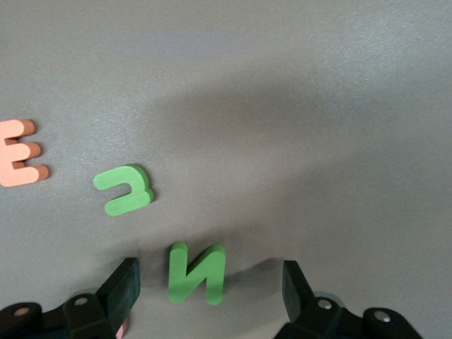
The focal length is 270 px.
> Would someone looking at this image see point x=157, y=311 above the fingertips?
no
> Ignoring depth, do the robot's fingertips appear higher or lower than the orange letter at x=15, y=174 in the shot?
lower
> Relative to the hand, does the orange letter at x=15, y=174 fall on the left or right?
left
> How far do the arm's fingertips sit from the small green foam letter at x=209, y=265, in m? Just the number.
0.022
